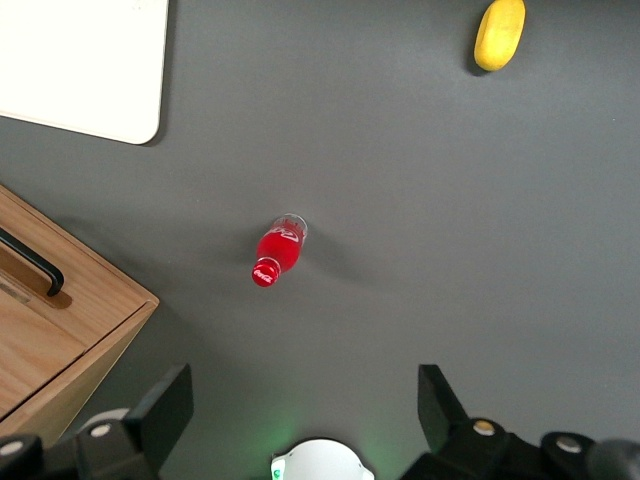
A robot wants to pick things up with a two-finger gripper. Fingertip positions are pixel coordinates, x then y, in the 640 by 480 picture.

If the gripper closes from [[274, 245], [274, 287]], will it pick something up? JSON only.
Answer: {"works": true}

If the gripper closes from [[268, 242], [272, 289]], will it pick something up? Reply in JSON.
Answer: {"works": true}

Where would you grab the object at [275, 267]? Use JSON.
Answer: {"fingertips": [[249, 256], [289, 275]]}

